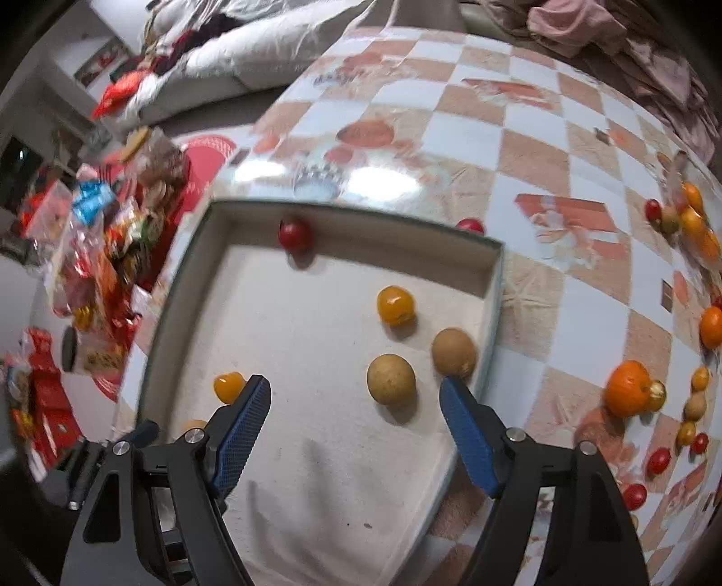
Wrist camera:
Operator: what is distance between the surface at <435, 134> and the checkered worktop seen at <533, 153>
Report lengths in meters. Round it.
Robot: 0.09 m.
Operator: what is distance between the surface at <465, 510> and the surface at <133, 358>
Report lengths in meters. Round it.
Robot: 0.31 m.
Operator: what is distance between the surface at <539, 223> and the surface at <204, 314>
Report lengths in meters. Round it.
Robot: 0.26 m.
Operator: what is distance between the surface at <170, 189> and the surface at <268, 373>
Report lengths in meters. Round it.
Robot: 0.60 m.
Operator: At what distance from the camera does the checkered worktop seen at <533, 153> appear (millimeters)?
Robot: 171 mm.
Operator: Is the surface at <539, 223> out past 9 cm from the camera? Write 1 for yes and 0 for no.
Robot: 1
